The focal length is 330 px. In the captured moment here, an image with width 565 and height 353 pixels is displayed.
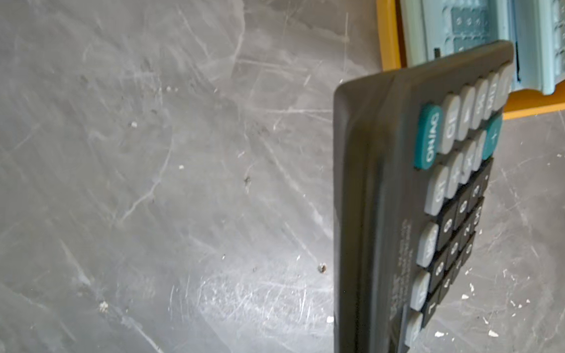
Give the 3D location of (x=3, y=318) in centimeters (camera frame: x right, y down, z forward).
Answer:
(-24.2, 12.1, 34.7)

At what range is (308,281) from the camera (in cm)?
35.6

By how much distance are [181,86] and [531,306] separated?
0.478m

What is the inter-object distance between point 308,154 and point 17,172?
0.246 meters

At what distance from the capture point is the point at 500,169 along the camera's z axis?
350 millimetres

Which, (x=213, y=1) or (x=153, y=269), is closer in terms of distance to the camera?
(x=213, y=1)

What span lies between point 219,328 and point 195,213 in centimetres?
11.6

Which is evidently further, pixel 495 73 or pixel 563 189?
pixel 563 189

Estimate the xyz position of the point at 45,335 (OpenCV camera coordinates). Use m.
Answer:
(-0.213, 0.140, 0.351)

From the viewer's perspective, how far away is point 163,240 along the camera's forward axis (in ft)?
1.130

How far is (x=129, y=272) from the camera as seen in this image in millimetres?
347

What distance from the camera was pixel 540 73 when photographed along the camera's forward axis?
248 millimetres

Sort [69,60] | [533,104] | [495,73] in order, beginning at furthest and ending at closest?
[69,60] > [533,104] > [495,73]

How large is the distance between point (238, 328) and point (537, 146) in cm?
39.4

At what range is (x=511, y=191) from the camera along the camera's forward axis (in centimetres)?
35.4

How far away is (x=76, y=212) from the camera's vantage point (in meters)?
0.338

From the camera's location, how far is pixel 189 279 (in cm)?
35.0

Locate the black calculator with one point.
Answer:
[385, 229]
